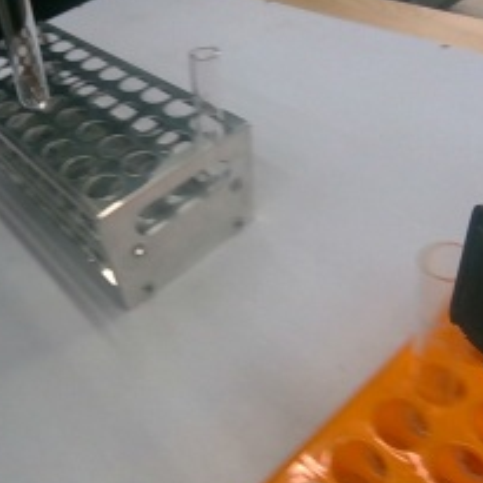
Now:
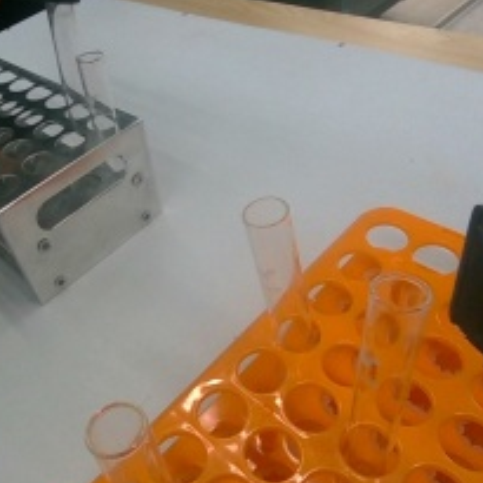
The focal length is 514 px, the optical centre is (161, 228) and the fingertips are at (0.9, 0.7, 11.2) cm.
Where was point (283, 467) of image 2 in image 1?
out of view
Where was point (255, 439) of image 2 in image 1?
out of view
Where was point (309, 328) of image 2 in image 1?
[453, 379]
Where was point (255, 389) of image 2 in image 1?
[395, 445]
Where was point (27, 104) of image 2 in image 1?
[120, 96]
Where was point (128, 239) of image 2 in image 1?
[218, 246]
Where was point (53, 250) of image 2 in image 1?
[146, 256]
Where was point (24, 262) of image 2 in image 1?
[118, 268]
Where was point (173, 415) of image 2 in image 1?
[298, 462]
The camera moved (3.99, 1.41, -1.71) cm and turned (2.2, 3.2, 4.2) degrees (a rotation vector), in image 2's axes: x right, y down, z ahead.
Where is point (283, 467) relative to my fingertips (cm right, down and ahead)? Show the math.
Match in image 1: out of view, so can't triangulate
Depth by eye ≈ 17.2 cm
Right of the camera = (x − centre x) × depth / focal length = (283 − 161) × 17.2 / 514 = 4.1 cm
Down from the camera = (y − centre y) × depth / focal length = (467 − 228) × 17.2 / 514 = 8.0 cm
From the fingertips = (right, down, depth) − fingertips = (4.1, 8.0, 17.2) − (0.9, 0.7, 11.2) = (3.2, 7.3, 6.0) cm
Between the fingers? no
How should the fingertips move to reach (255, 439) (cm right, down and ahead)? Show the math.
Match in image 1: out of view, so can't triangulate
Depth by eye ≈ 17.9 cm
Right of the camera = (x − centre x) × depth / focal length = (255 − 161) × 17.9 / 514 = 3.3 cm
Down from the camera = (y − centre y) × depth / focal length = (439 − 228) × 17.9 / 514 = 7.3 cm
From the fingertips = (right, down, depth) − fingertips = (3.3, 7.3, 17.9) − (0.9, 0.7, 11.2) = (2.4, 6.6, 6.7) cm
Between the fingers? no
